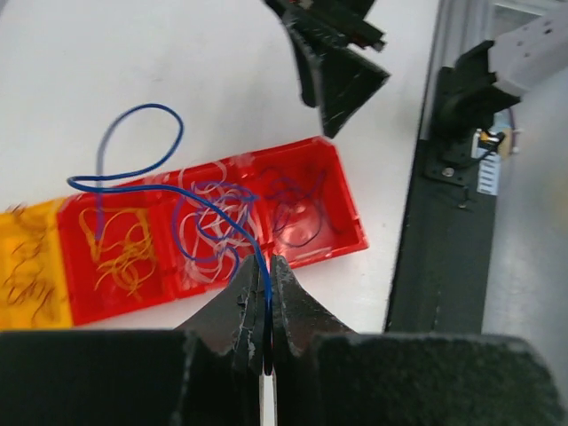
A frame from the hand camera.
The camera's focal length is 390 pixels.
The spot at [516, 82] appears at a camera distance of 46.1 cm.
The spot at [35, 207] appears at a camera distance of 49.4 cm.
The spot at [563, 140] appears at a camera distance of 62.6 cm.
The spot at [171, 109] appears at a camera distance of 58.8 cm.
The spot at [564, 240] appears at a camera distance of 58.4 cm.
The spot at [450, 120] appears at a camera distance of 57.9 cm.
